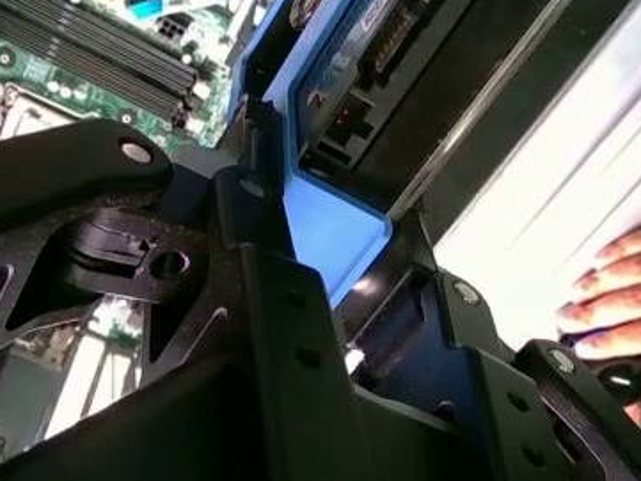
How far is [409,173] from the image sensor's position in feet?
0.456

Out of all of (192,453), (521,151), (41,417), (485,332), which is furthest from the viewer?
(521,151)

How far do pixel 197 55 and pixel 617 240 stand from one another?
29.8 cm

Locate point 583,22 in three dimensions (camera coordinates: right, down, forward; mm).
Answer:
(83, -69, 224)

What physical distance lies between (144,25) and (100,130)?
0.288m

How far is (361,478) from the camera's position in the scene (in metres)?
0.072

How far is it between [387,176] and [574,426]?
0.056m

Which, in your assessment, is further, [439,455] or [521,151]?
[521,151]

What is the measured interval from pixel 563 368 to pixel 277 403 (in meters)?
0.065

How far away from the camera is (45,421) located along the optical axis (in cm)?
41.3

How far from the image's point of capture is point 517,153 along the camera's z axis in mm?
443

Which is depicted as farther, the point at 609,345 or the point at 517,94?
the point at 609,345

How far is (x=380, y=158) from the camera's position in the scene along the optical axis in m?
0.138

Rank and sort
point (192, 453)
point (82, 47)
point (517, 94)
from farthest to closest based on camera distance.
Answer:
point (82, 47)
point (517, 94)
point (192, 453)

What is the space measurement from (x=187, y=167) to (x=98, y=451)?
62mm

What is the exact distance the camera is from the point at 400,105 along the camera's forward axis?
134mm

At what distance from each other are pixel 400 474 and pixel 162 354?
4.3 centimetres

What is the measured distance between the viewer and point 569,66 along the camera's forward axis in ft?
0.758

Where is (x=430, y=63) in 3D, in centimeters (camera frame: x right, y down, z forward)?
(2.0, -3.3, 13.0)

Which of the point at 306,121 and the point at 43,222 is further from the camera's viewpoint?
the point at 306,121

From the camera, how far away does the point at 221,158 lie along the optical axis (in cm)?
12.6

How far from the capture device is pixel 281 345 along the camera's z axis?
8.2 centimetres

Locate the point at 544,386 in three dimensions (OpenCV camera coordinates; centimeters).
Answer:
(3.7, 2.4, 11.8)
